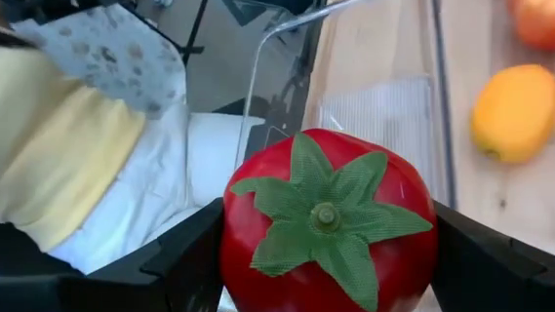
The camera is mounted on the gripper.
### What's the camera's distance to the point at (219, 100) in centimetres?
~183.8 cm

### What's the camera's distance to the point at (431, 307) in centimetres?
~23.0 cm

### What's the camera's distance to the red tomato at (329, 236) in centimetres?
~7.9 cm

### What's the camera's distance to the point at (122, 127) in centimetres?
~55.4 cm

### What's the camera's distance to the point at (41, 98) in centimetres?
~47.4 cm

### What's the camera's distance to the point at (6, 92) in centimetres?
~43.8 cm

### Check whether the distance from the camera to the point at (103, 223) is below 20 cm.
no

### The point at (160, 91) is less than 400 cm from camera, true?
yes

